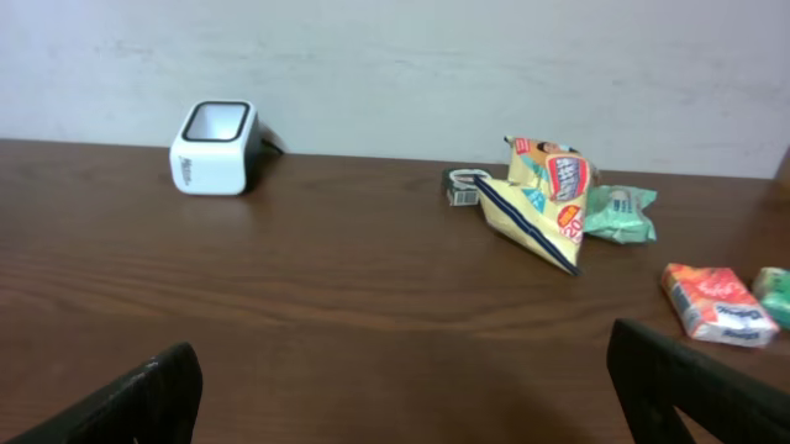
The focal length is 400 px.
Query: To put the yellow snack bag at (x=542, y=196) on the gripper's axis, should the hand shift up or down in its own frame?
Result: down
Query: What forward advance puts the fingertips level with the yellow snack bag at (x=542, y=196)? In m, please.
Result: 0.307 metres
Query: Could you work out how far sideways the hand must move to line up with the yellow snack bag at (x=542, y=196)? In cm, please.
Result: right 15.1 centimetres
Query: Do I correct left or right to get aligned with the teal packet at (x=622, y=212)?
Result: right
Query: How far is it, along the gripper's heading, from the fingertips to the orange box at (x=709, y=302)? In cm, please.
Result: 19.4 centimetres
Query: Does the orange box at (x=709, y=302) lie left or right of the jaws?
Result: right
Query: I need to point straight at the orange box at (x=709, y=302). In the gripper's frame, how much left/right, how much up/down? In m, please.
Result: right 0.255 metres / down 0.122 metres
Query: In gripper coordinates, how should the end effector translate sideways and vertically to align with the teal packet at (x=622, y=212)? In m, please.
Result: right 0.245 metres / down 0.098 metres
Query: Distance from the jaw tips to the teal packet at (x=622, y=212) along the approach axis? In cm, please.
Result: 32.1 centimetres
